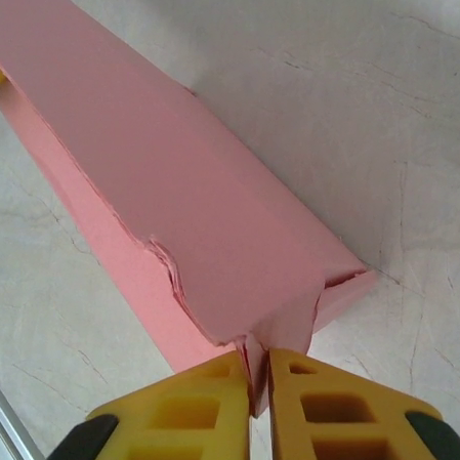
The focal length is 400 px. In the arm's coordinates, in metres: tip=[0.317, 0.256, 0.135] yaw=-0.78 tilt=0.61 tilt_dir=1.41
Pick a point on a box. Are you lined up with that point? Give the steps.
Box: pixel (167, 200)
Going straight down, the gripper lands at: (345, 296)
Gap right in the image: about -0.017 m
Gap up in the image: about 0.040 m
Image right, in the arm's axes = (cos(yaw), sin(yaw)) = (cos(-0.78), sin(-0.78)) = (0.711, -0.703)
Image up, in the arm's axes = (-sin(yaw), cos(yaw)) = (0.703, 0.711)
Move = gap right * image right + gap up * image up = -0.017 * (0.711, -0.703) + 0.040 * (0.703, 0.711) = (0.016, 0.040) m
Goal = tip + move = (0.317, 0.256) + (0.016, 0.040) = (0.333, 0.296) m
Length of the move = sqrt(0.016^2 + 0.040^2) = 0.043 m
Lined up (within 0.02 m)? 0.043 >= 0.02, so no
